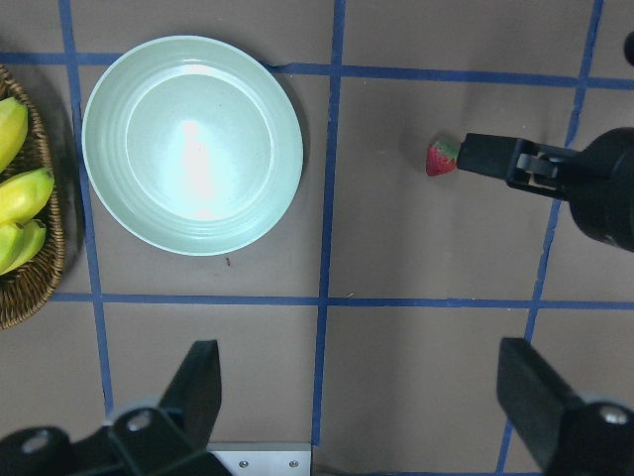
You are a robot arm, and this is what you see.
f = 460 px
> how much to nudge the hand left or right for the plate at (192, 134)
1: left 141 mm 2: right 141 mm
1
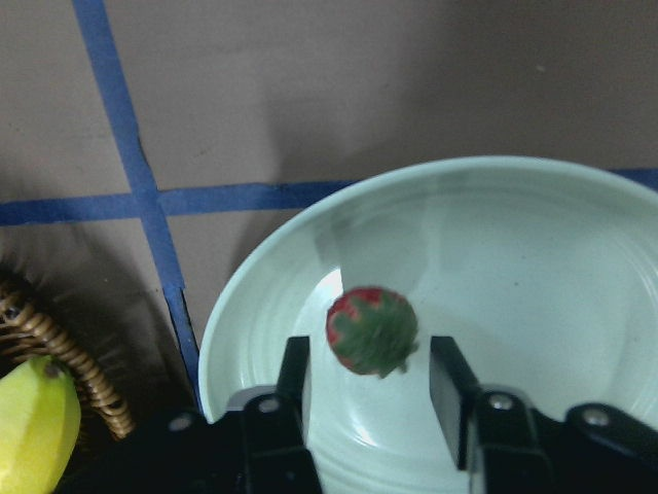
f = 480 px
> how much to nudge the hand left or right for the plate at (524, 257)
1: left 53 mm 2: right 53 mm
2
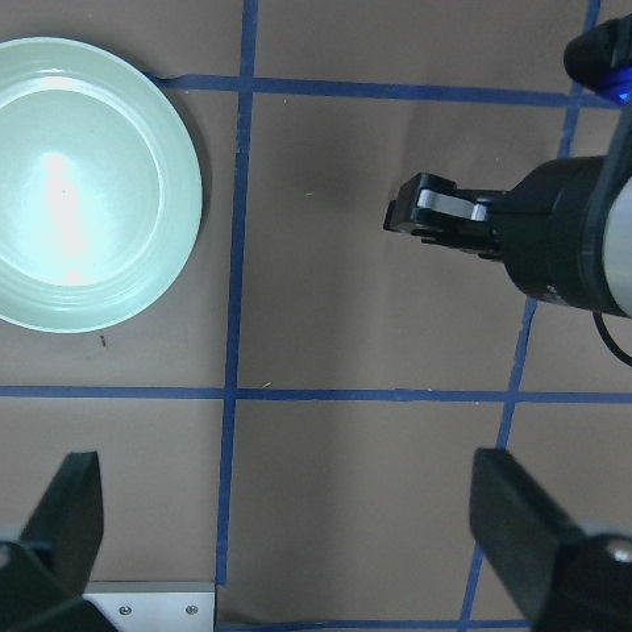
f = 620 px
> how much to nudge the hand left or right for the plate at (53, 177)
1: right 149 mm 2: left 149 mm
2
